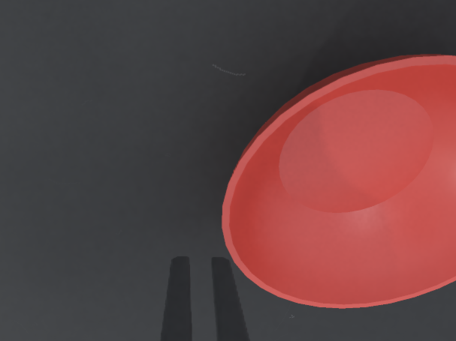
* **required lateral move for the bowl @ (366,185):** Right.
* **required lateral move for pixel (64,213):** Left.
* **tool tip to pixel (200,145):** 8.0 centimeters.
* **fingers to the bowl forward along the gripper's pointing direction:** 7.9 centimeters.
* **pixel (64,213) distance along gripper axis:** 7.7 centimeters.
